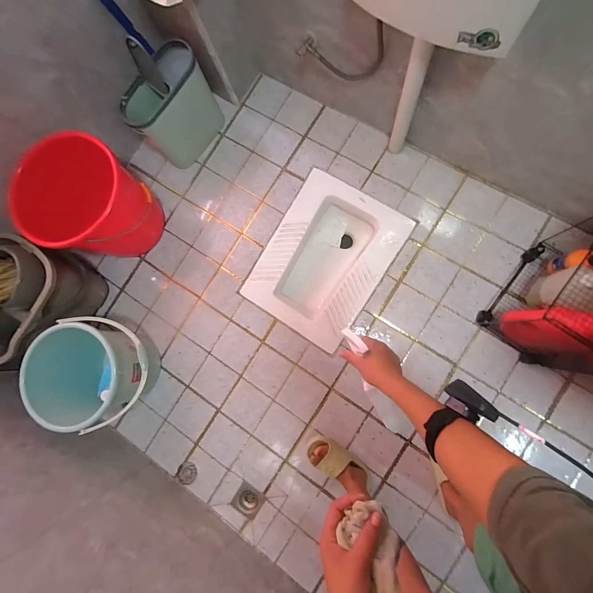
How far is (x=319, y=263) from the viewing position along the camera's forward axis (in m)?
1.322

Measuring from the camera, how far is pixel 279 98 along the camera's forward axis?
123.5cm

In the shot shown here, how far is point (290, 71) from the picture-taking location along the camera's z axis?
1.158 m

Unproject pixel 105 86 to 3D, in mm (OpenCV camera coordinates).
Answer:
(-649, -713, 1052)

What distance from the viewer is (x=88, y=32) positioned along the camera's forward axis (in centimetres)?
93.8

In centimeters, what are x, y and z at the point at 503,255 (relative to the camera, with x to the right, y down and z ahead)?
(72.0, -14.4, 107.9)

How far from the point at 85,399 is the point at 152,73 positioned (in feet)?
3.466

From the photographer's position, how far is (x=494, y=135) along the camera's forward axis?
3.031 feet

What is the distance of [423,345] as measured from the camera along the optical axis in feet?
3.497

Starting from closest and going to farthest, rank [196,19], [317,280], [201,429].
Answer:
[196,19]
[201,429]
[317,280]

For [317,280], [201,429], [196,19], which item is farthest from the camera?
[317,280]

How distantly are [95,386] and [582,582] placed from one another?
1.230 m

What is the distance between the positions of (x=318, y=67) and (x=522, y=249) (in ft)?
3.070

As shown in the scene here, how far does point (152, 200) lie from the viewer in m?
1.107

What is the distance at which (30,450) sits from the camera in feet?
3.008

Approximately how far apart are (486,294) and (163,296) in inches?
45.91

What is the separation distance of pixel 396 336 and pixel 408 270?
0.243 metres

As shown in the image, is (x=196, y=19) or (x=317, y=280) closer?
(x=196, y=19)

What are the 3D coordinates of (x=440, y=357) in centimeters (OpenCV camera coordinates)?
(48.8, 20.6, 105.2)

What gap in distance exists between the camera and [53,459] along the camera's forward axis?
949mm

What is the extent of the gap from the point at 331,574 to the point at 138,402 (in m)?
0.972

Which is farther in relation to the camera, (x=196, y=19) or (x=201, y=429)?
(x=201, y=429)

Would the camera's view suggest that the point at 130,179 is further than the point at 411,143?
No
